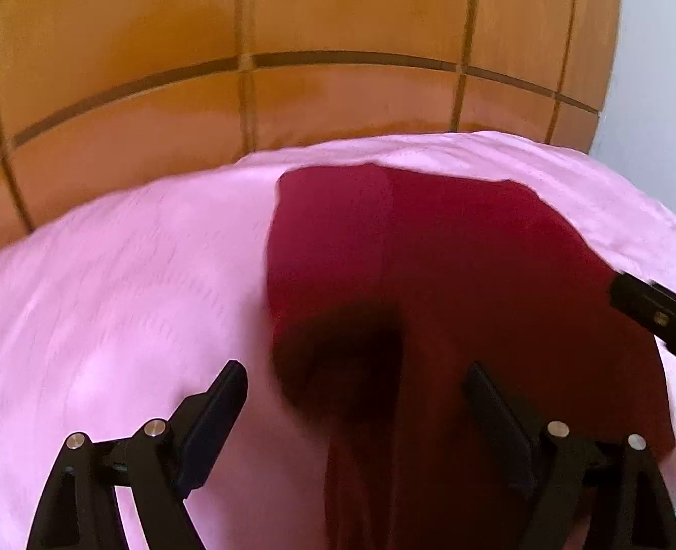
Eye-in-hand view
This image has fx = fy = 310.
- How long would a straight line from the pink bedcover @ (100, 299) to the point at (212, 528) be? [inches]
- approx 7.5 in
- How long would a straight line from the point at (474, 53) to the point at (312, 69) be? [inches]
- approx 10.9 in
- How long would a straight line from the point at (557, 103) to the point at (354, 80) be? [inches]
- approx 20.5 in
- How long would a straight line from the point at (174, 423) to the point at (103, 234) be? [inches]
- approx 11.3 in
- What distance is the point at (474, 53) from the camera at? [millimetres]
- Around 384 mm.
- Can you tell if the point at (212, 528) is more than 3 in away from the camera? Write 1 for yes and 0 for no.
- 1
